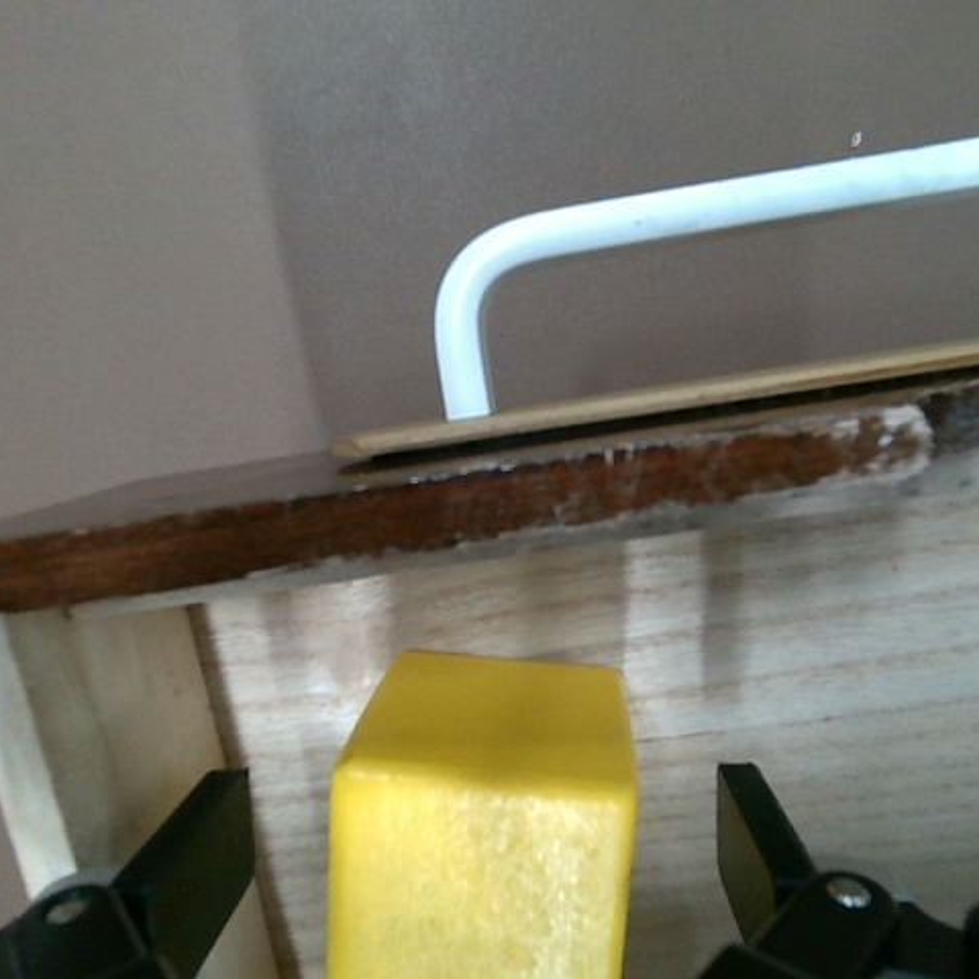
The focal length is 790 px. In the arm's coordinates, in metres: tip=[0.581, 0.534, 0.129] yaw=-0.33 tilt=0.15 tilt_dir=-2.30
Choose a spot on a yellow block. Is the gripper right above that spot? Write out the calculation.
Yellow block: at (482, 825)
Spot straight below the gripper: (485, 780)
Gap right in the picture ≈ 0.005 m
Gap up in the picture ≈ 0.022 m, ignoring height (the point only appears below the landing spot because of the viewpoint)
Picture right, in the arm's axes = (cos(yaw), sin(yaw)) = (cos(-0.33), sin(-0.33)) = (0.946, -0.324)
Picture up, in the arm's axes = (-sin(yaw), cos(yaw)) = (0.324, 0.946)
Move = gap right × picture right + gap up × picture up = 0.005 × (0.946, -0.324) + 0.022 × (0.324, 0.946) = (0.012, 0.019) m
Target = tip + move = (0.581, 0.534) + (0.012, 0.019) = (0.593, 0.553) m
Distance to move = √(0.012² + 0.019²) = 0.022 m
Lined up (within 0.02 m)? 0.022 ≥ 0.02, so no
